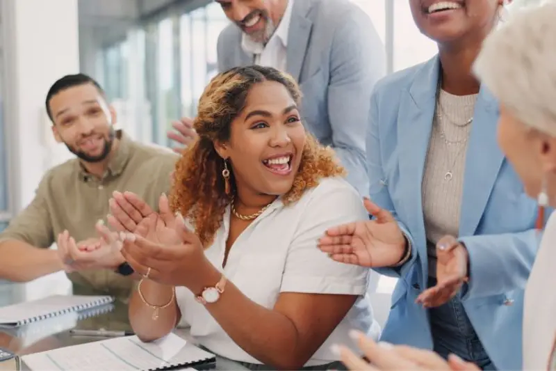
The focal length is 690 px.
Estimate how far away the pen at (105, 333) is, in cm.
185.4
